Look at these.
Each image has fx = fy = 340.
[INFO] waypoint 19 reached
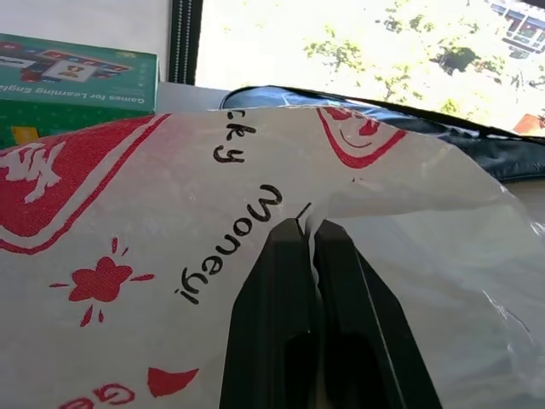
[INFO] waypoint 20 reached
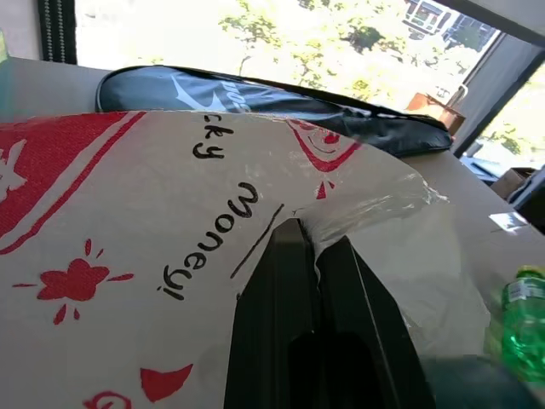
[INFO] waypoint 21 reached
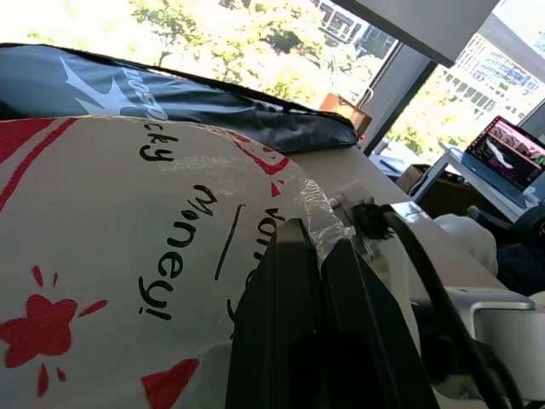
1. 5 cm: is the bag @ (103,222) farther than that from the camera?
Yep.
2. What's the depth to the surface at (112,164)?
11.5 cm.
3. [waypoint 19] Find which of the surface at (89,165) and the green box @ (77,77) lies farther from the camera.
The green box @ (77,77).
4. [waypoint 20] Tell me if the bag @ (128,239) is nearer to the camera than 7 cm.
Nope.
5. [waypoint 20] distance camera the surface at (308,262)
7.7 cm.
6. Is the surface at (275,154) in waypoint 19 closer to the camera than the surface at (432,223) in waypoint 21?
Yep.
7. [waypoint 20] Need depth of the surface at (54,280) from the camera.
10.2 cm.
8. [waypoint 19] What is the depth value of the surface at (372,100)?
58.8 cm.
